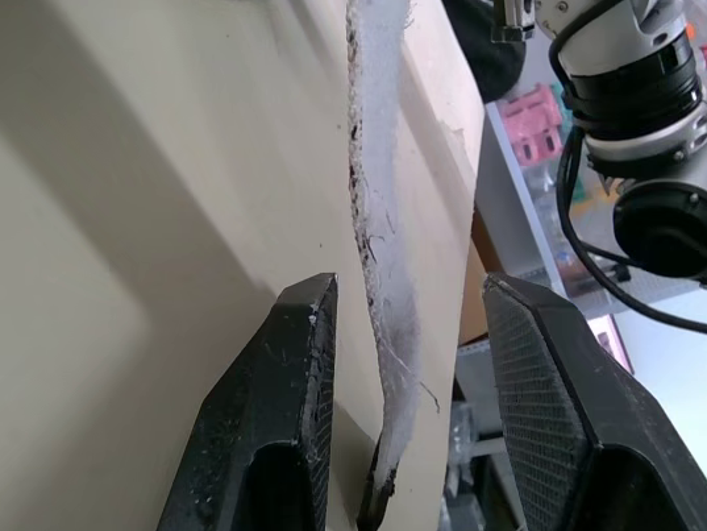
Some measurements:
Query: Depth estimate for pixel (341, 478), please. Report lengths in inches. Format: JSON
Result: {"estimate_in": 3.8}
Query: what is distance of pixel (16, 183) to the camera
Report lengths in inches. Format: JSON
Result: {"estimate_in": 2.7}
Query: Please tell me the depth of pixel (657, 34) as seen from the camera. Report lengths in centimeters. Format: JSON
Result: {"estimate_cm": 21.9}
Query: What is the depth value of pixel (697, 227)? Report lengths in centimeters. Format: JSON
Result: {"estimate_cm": 25.3}
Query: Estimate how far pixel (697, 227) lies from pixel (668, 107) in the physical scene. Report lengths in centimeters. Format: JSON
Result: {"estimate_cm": 6.2}
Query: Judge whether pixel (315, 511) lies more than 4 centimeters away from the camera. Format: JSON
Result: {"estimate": true}
